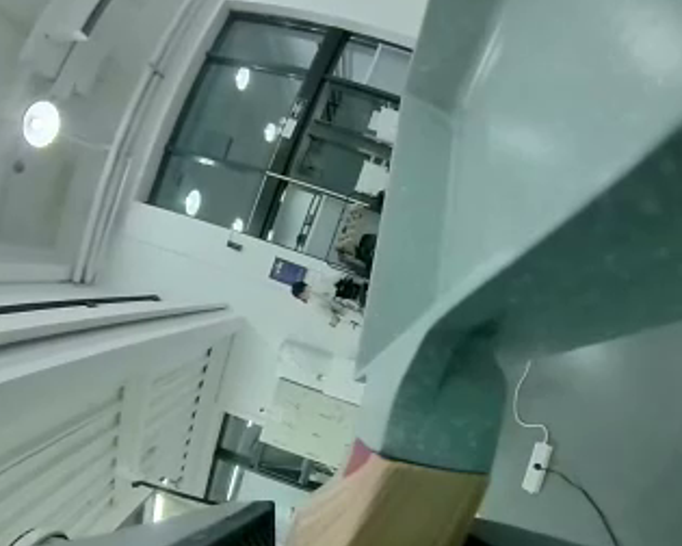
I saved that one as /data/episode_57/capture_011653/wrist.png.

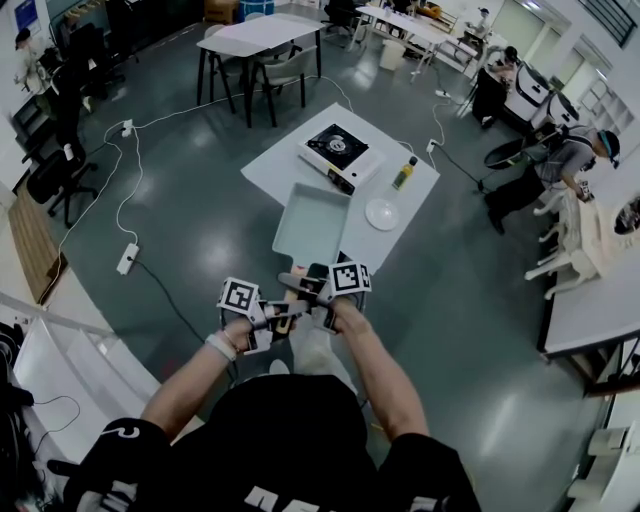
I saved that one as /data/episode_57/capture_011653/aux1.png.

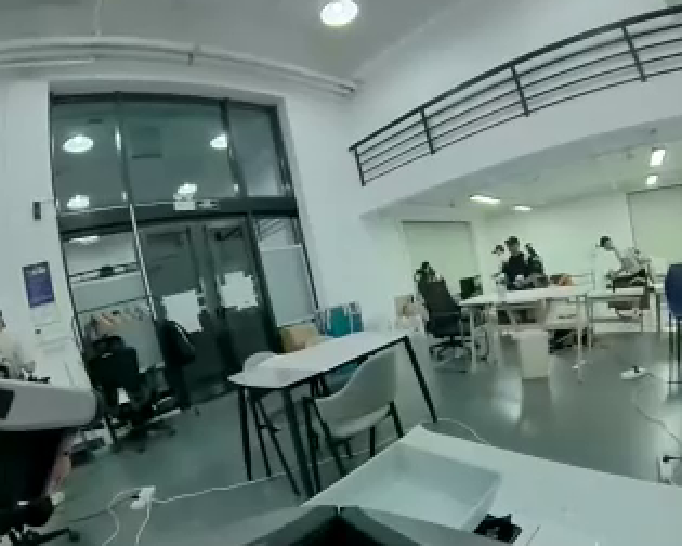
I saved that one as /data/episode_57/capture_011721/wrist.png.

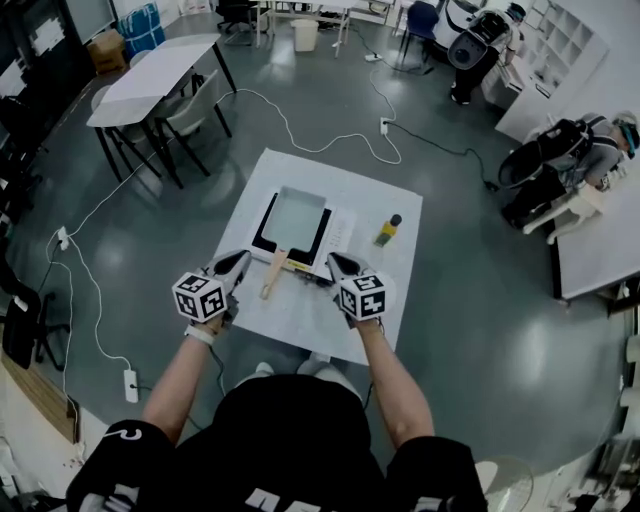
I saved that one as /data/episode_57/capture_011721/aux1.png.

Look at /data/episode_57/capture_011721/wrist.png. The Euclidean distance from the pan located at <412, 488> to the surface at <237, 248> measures 4.46 m.
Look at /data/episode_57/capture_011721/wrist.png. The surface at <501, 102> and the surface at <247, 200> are 3.68 m apart.
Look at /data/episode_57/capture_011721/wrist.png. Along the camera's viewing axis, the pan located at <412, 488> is 0.35 m out.
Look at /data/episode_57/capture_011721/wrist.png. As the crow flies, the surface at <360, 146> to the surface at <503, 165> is 2.50 m.
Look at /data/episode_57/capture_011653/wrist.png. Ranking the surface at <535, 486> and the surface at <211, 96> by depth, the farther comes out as the surface at <211, 96>.
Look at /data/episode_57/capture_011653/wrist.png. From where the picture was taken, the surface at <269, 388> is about 3.96 m away.
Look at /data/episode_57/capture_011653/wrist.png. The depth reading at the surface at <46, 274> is 3.37 m.
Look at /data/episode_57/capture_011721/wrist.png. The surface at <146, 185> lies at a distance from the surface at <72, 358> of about 2.25 m.
